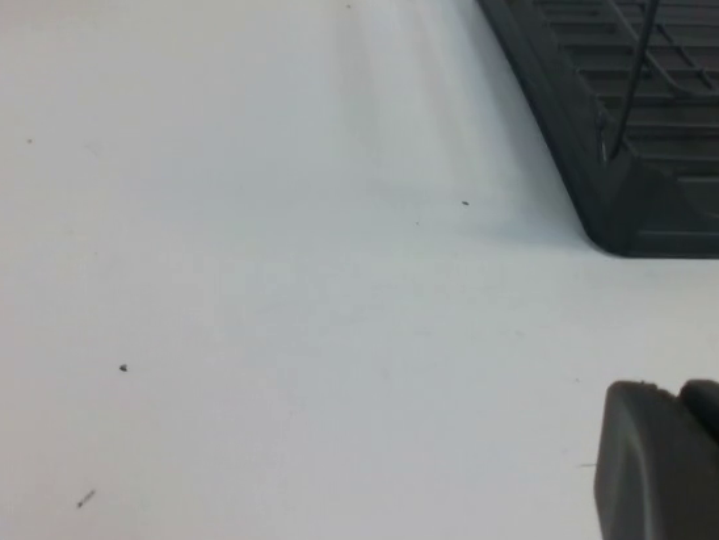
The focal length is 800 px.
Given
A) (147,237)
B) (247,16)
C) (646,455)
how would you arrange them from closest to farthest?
(646,455), (147,237), (247,16)

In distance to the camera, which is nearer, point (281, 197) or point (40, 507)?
point (40, 507)

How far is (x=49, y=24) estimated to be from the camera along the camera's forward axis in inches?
20.79

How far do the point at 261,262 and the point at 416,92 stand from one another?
0.567ft

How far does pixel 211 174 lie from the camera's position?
15.91 inches

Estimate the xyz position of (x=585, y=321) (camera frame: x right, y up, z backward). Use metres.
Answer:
(0.091, -0.021, -0.321)

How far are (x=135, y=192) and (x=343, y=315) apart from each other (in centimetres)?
13.3

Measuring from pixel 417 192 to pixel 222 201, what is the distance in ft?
0.31

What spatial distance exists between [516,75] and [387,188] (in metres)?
0.14

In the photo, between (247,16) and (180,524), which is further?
(247,16)

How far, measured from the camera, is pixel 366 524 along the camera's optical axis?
25.3cm

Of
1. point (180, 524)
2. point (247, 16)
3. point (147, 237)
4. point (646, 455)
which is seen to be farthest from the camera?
point (247, 16)

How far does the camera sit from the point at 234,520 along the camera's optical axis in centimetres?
25.6

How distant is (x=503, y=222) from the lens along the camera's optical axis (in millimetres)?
373

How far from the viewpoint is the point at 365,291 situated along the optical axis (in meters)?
0.34

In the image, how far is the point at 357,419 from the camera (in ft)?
0.94

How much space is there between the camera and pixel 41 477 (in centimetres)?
26.9

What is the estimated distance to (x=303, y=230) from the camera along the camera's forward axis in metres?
0.37

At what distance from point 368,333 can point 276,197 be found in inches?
4.04

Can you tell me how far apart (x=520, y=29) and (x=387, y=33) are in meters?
0.10

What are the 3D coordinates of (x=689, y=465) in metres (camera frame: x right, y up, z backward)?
(0.036, -0.021, -0.088)

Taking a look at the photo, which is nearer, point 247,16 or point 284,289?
point 284,289

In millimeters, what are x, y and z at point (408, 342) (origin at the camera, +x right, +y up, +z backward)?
(19, -29, -314)
